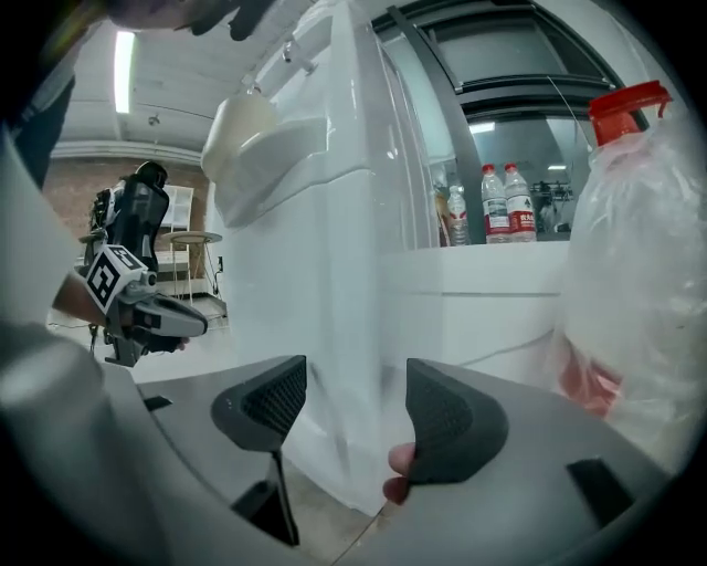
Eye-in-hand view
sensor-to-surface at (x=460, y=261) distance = 29.8 centimeters
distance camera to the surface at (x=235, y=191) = 14.2 centimeters
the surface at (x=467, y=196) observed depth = 45.9 centimeters
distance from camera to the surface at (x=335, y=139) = 8.8 centimeters
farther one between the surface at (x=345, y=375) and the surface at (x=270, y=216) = The surface at (x=270, y=216)
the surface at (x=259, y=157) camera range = 10.8 centimeters
